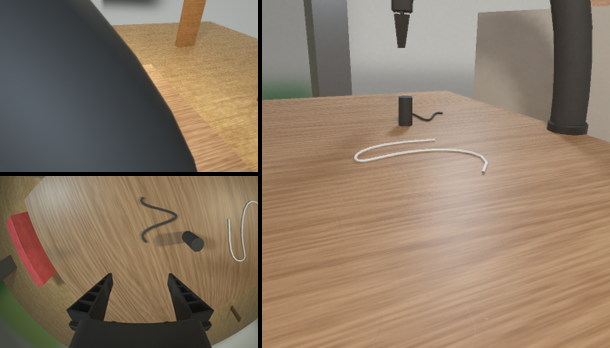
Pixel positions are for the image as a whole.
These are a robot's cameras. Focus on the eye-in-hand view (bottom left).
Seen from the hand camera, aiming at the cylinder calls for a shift up.
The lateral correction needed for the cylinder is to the right.
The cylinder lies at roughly 23.6 centimeters from the camera.
